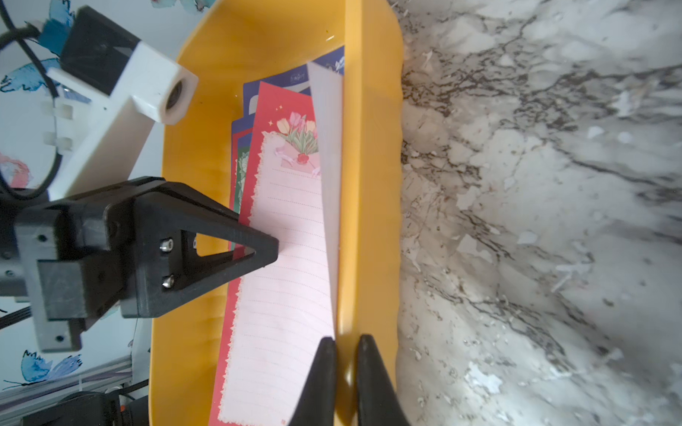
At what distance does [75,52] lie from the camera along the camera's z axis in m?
0.103

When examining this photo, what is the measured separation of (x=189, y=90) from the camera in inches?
5.21

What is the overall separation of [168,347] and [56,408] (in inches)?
6.48

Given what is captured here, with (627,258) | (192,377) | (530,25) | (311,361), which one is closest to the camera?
(627,258)

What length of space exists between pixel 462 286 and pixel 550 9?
129 mm

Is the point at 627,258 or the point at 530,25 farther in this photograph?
the point at 530,25

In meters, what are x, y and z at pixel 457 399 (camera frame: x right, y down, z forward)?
(0.061, 0.091, 0.133)

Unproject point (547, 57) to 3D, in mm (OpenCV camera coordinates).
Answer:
(95, -67, 114)

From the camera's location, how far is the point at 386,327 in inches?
4.64

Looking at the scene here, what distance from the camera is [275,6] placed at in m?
0.182

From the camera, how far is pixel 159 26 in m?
0.377

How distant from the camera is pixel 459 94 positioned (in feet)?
0.453

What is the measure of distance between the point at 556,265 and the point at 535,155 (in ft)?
0.154

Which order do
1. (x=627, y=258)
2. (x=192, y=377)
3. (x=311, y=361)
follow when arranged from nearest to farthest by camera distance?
(x=627, y=258) → (x=311, y=361) → (x=192, y=377)

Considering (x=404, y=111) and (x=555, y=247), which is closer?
(x=555, y=247)

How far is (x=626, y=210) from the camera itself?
0.318 ft

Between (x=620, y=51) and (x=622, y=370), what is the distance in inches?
4.58

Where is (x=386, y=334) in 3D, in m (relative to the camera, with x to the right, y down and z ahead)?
(0.021, 0.053, 0.118)

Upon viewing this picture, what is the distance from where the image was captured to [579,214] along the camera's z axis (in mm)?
106

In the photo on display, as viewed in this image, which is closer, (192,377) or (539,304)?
(539,304)

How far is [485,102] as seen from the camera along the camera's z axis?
0.130 m

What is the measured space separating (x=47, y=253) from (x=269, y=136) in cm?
10.7

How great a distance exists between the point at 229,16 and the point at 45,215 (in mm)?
176
